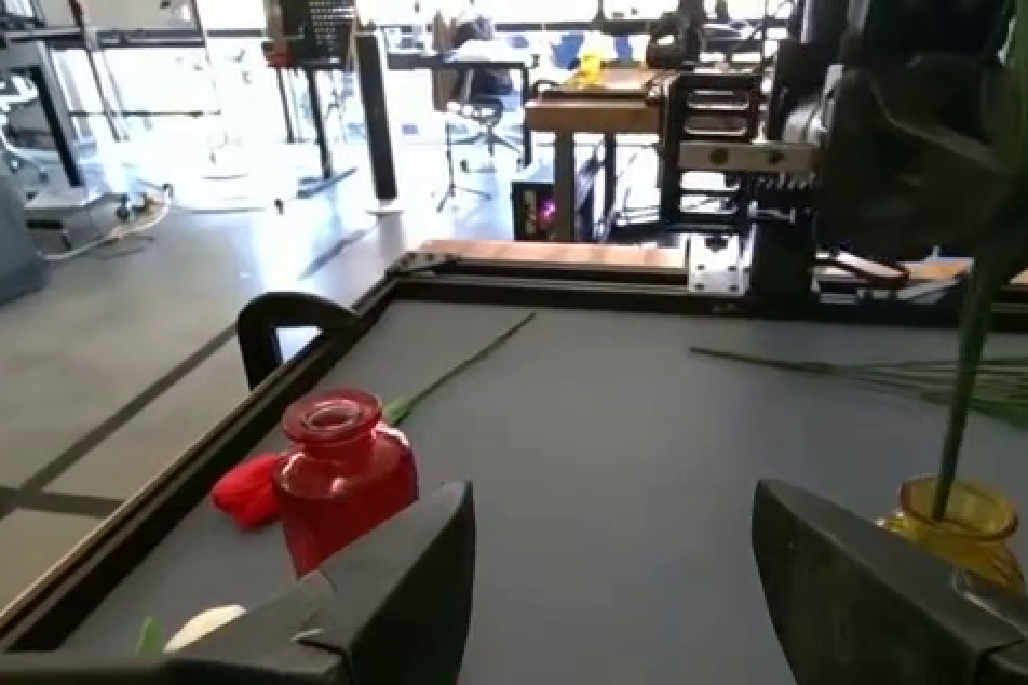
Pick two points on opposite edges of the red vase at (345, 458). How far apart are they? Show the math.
Real span ~ 4.8 cm
Edges: (278, 504), (391, 427)
Span in pixels = sqrt((391 - 278)**2 + (504 - 427)**2) = 137 px
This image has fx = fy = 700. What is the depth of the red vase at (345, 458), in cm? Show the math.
Depth = focal length * real span / span in pixels = 700 * 4.8 / 137 = 24.5 cm
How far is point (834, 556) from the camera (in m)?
0.079
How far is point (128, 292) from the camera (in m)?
3.006
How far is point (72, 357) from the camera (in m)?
2.488
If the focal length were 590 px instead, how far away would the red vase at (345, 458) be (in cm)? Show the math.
Depth = focal length * real span / span in pixels = 590 * 4.8 / 137 = 20.7 cm
